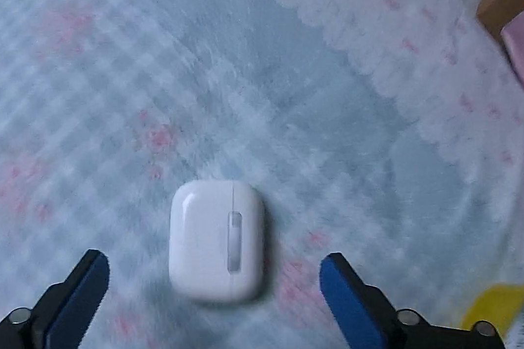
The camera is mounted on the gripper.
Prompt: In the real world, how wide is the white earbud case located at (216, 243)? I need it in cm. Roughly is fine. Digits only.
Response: 4

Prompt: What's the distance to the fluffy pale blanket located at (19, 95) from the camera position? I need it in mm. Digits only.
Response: 151

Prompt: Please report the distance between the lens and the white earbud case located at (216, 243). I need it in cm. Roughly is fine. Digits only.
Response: 12

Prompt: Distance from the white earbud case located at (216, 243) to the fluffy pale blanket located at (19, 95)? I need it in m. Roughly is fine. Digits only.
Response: 0.14

